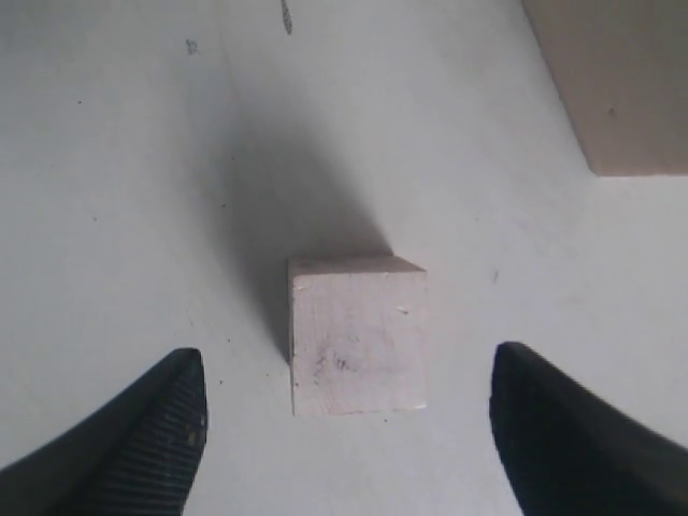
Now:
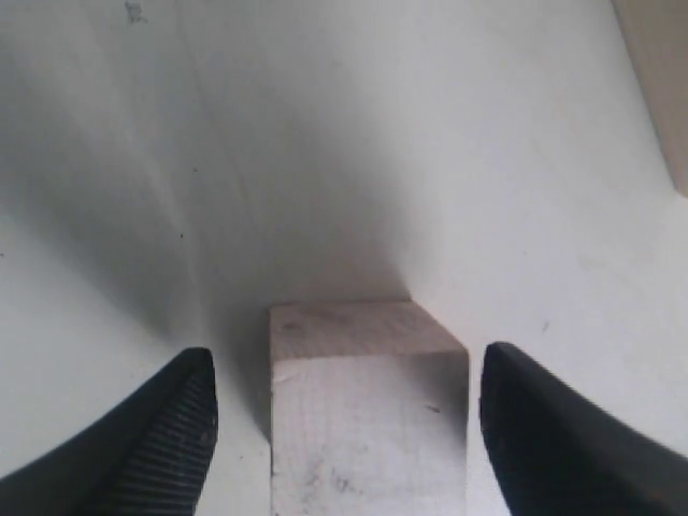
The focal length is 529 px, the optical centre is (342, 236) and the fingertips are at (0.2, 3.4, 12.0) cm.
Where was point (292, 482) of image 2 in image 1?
[307, 361]
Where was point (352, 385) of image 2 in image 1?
[347, 293]
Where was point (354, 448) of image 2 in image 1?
[349, 338]
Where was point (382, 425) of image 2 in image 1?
[368, 322]
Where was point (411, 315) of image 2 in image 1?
[391, 261]
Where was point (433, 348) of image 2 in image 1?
[403, 271]
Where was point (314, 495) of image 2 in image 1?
[322, 370]
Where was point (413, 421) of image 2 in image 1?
[389, 321]
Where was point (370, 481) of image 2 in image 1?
[360, 362]
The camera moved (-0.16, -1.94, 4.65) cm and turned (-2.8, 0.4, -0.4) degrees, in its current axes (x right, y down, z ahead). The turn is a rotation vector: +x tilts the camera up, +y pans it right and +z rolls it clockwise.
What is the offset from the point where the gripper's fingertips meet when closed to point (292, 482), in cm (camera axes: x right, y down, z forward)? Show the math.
Same point in image 1: (307, 361)
Lens distortion: small
Without the rotation = (307, 361) rotated by (2.8, -0.4, 0.4) degrees = (303, 334)
Shift in y = 334 - 482 = -148 px
Pixels from centre = 334 - 236 = 98 px
Depth = (focal length × move down - pixels from centre × move ahead) / shift = (529 × (-1.94) - 98 × 4.65) / (-148) = (-1026.26 - 455.7) / (-148) = -1481.96 / (-148) = 10.0 cm
Right of the camera = (x - centre x) × depth / focal length = (292 - 342) × 10.0 / 529 = -0.9 cm
Down from the camera = (y - centre y) × depth / focal length = (482 - 236) × 10.0 / 529 = 4.7 cm
From the fingertips = (right, down, depth) - fingertips = (-0.9, 4.7, 10.0) - (0.2, 3.4, 12.0) = (-1.1, 1.3, -2.0) cm
Between the fingers? yes
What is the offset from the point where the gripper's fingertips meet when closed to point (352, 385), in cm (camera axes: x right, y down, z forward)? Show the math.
Same point in image 1: (347, 293)
Lens distortion: small
Without the rotation = (347, 293) rotated by (2.8, -0.4, 0.4) degrees = (343, 267)
Shift in y = 267 - 385 = -118 px
Pixels from centre = 267 - 236 = 31 px
Depth = (focal length × move down - pixels from centre × move ahead) / shift = (529 × (-1.94) - 31 × 4.65) / (-118) = (-1026.26 - 144.15) / (-118) = -1170.41 / (-118) = 9.9 cm
Right of the camera = (x - centre x) × depth / focal length = (352 - 342) × 9.9 / 529 = 0.2 cm
Down from the camera = (y - centre y) × depth / focal length = (385 - 236) × 9.9 / 529 = 2.8 cm
From the fingertips = (right, down, depth) - fingertips = (0.2, 2.8, 9.9) - (0.2, 3.4, 12.0) = (0.0, -0.6, -2.1) cm
Between the fingers? maybe
